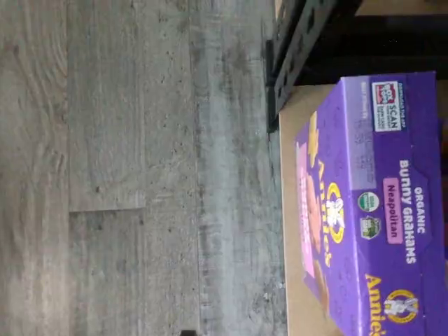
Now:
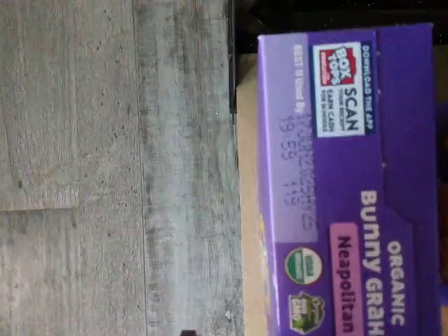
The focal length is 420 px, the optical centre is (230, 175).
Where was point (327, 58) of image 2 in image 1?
[380, 89]
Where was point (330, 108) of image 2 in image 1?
[382, 116]
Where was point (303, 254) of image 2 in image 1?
[368, 195]
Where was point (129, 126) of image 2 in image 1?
[186, 143]
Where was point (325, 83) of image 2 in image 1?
[379, 102]
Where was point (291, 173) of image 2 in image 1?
[360, 151]
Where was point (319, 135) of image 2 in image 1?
[376, 130]
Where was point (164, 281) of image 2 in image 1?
[214, 268]
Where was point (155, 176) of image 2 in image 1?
[207, 182]
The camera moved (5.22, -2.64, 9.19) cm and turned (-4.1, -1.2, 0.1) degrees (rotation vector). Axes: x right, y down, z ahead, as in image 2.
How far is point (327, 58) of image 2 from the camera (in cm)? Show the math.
Same point in image 1: (380, 89)
Lens distortion: small
Corrected for the turn = (380, 89) rotated by (4.1, 1.2, -0.1) degrees = (393, 56)
Shift in x = 393 - 327 = 66 px
Pixels from centre = 393 - 230 = 163 px
Depth = (focal length * move right - pixels from centre * move ahead) / shift = (420 * 5.22 - 163 * 9.19) / 66 = (2192.4 - 1497.97) / 66 = 694.43 / 66 = 10.5 cm
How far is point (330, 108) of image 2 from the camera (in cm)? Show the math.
Same point in image 1: (382, 116)
Lens distortion: small
Corrected for the turn = (382, 116) rotated by (4.1, 1.2, -0.1) degrees = (394, 84)
Shift in x = 394 - 330 = 64 px
Pixels from centre = 394 - 230 = 164 px
Depth = (focal length * move right - pixels from centre * move ahead) / shift = (420 * 5.22 - 164 * 9.19) / 64 = (2192.4 - 1507.16) / 64 = 685.24 / 64 = 10.7 cm
